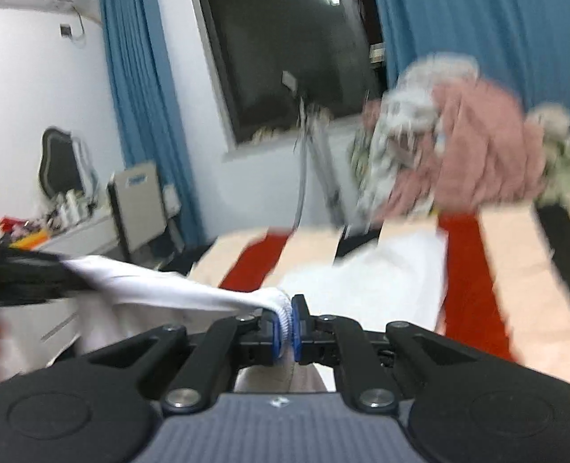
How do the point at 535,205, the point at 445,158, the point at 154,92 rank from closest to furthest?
the point at 535,205, the point at 445,158, the point at 154,92

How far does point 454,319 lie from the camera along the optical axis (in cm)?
36.4

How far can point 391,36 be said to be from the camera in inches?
52.48

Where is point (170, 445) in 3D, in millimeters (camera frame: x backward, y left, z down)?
(-44, 19, 36)

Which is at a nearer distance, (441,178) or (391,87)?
(441,178)

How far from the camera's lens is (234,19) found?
1.695 meters

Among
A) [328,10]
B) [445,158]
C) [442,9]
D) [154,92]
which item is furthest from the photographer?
[154,92]

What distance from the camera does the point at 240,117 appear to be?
191.5 cm

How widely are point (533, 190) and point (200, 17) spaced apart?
1.981m

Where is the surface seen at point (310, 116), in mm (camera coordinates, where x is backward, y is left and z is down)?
(-1386, -113, -503)

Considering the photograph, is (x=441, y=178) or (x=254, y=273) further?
(x=441, y=178)

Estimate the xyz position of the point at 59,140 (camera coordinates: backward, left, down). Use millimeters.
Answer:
(-1458, 1233, -489)

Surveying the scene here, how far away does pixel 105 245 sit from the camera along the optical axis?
1373 mm

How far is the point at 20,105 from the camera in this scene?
1211 mm

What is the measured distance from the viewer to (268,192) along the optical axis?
1919 millimetres

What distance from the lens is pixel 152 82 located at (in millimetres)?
1795

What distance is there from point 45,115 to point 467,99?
2.007 metres

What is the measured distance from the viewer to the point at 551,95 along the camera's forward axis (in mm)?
1176

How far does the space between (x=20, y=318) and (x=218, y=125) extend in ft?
4.925

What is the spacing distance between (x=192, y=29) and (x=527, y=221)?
201.5 centimetres

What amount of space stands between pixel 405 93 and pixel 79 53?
75.70 inches

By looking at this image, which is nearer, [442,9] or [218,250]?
[218,250]

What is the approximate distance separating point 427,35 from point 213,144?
54.08 inches
